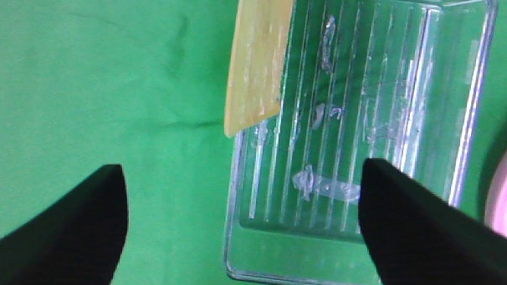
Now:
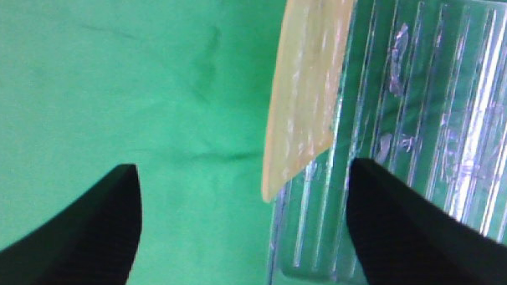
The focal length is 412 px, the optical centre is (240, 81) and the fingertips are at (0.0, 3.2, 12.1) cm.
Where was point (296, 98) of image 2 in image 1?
[250, 65]
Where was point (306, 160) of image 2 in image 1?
[259, 118]
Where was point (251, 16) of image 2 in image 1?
[214, 8]
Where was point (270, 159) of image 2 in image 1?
[229, 107]
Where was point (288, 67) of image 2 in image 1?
[243, 37]
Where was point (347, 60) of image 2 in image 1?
[290, 45]
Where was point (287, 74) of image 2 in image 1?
[242, 43]
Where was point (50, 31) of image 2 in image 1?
[42, 17]
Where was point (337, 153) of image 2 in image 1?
[283, 120]
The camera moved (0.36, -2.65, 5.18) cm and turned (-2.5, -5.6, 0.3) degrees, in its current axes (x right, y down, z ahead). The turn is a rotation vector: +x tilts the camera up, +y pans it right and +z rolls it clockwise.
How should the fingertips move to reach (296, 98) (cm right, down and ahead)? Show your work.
Match in image 1: (250, 65)
Lens distortion: small
Without the rotation = (250, 65) rotated by (2.5, 5.6, -0.3) degrees = (290, 47)
Shift in y = 47 − 98 = -51 px
Pixels from centre = 47 − 81 = -34 px
Depth = (focal length × move down − pixels from centre × move ahead) ÷ shift = (412 × (-2.65) − (-34) × 5.18) ÷ (-51) = (-1091.8 − (-176.12)) ÷ (-51) = -915.68 ÷ (-51) = 18.0 cm
Right of the camera = (x − centre x) × depth ÷ focal length = (296 − 240) × 18.0 ÷ 412 = 2.4 cm
Down from the camera = (y − centre y) × depth ÷ focal length = (98 − 81) × 18.0 ÷ 412 = 0.7 cm
Offset = (right, down, depth) − fingertips = (2.4, 0.7, 18.0) − (0.0, 3.2, 12.1) = (2.4, -2.5, 5.9) cm
If I closed now, would that point be between the fingertips? no
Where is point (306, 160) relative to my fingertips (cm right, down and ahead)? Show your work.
Match in image 1: (259, 118)
Lens distortion: small
Without the rotation = (259, 118) rotated by (2.5, 5.6, -0.3) degrees = (300, 100)
Shift in y = 100 − 160 = -60 px
Pixels from centre = 100 − 81 = 19 px
Depth = (focal length × move down − pixels from centre × move ahead) ÷ shift = (412 × (-2.65) − 19 × 5.18) ÷ (-60) = (-1091.8 − 98.42) ÷ (-60) = -1190.22 ÷ (-60) = 19.8 cm
Right of the camera = (x − centre x) × depth ÷ focal length = (306 − 240) × 19.8 ÷ 412 = 3.2 cm
Down from the camera = (y − centre y) × depth ÷ focal length = (160 − 81) × 19.8 ÷ 412 = 3.8 cm
Offset = (right, down, depth) − fingertips = (3.2, 3.8, 19.8) − (0.0, 3.2, 12.1) = (3.2, 0.6, 7.7) cm
If I closed now, would that point be between the fingertips? no
